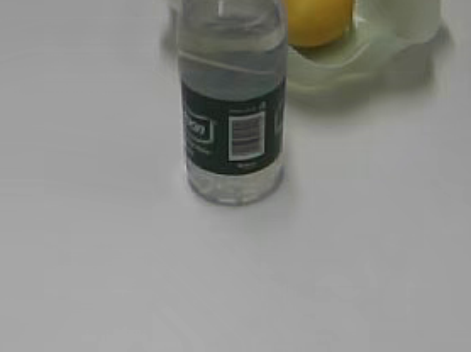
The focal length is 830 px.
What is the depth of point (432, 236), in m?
0.482
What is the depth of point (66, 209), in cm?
49.3
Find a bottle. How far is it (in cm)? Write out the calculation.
Location: (232, 19)
Opposite edges: (178, 56), (285, 56)
Size in the image = 285 − 178 = 107 px
True size ≈ 5.6 cm
Depth = focal length × true size / size in the image = 830 × 5.6 / 107 = 43.4 cm
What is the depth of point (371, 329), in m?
0.436
